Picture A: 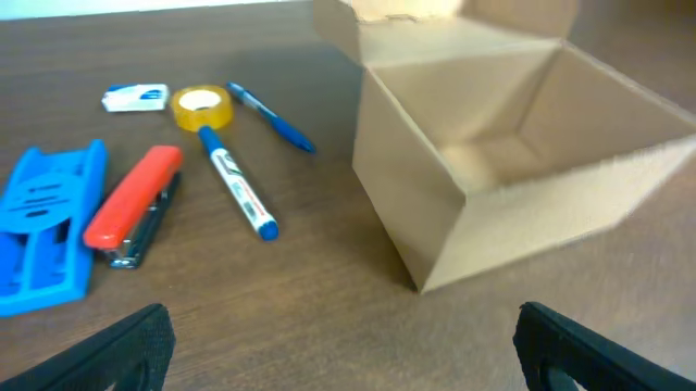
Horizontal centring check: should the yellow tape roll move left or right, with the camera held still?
right
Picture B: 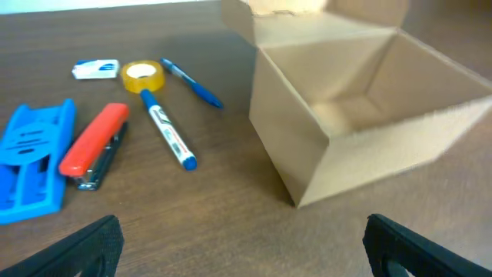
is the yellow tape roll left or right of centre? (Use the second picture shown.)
left
